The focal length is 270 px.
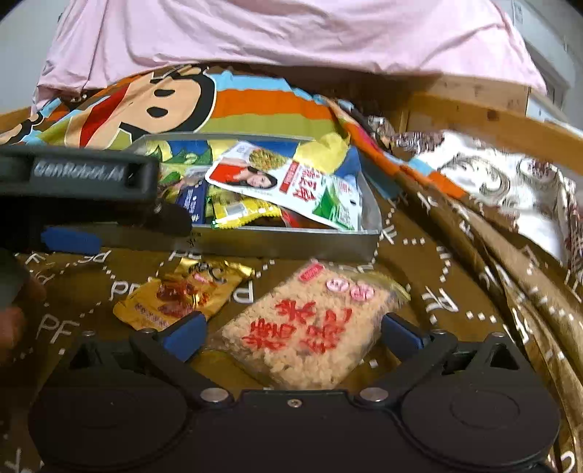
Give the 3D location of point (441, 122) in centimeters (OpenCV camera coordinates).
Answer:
(32.6, -28.6, 49.5)

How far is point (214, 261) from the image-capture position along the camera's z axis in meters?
0.212

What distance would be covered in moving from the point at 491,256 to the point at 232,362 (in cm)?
20.1

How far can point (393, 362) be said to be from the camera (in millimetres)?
134

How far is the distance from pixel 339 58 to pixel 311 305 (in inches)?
24.40

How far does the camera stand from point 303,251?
0.231 m

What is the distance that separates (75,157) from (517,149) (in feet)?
1.677

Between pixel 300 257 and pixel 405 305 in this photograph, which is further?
pixel 300 257

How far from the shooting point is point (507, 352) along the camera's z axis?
0.067 metres

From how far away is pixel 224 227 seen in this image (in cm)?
21.3

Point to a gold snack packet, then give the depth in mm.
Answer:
(182, 295), 176 mm

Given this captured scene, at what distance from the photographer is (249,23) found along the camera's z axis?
1.634ft

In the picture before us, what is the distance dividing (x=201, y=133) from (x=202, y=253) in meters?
0.265

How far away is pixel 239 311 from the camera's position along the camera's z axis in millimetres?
177

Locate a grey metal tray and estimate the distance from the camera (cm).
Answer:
(277,242), 22.6 cm

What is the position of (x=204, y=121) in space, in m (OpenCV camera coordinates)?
(-0.170, -0.240, 0.447)

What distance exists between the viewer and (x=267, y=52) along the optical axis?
52.2 centimetres

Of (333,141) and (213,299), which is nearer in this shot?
(213,299)

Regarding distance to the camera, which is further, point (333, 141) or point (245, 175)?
point (333, 141)
